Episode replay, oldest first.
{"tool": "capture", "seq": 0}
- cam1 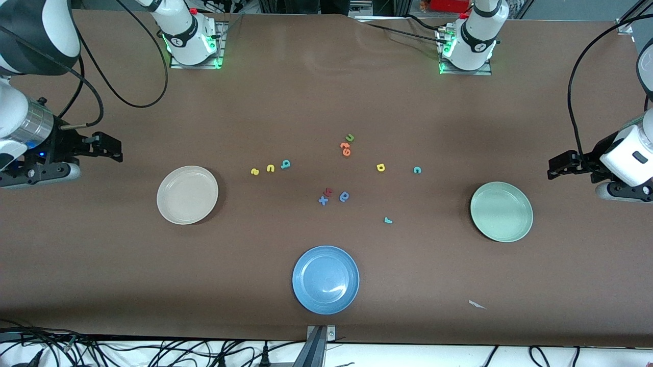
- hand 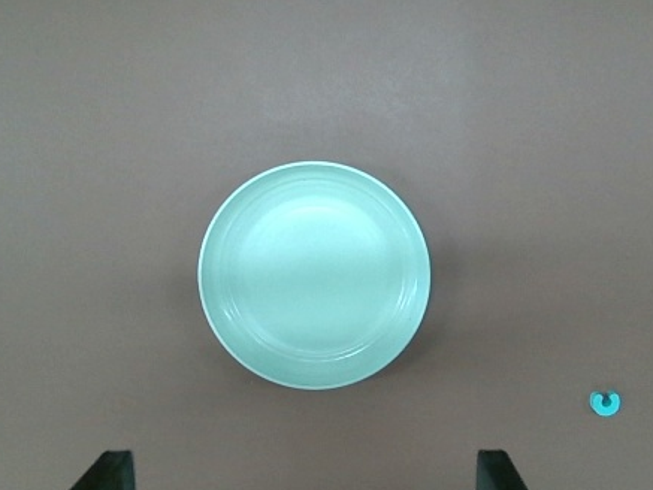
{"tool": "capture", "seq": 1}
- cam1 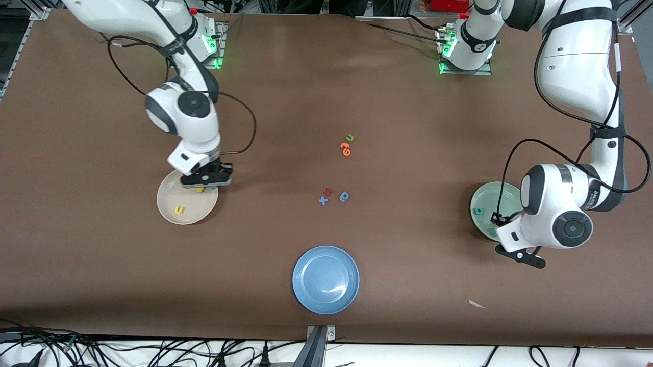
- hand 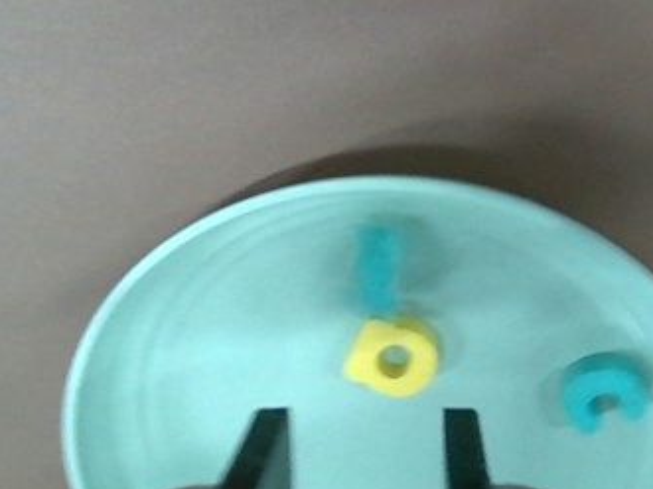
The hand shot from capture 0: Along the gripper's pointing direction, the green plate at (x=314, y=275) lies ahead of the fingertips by 13.9 inches.
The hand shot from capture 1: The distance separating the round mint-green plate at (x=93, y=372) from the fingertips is 3.9 inches.
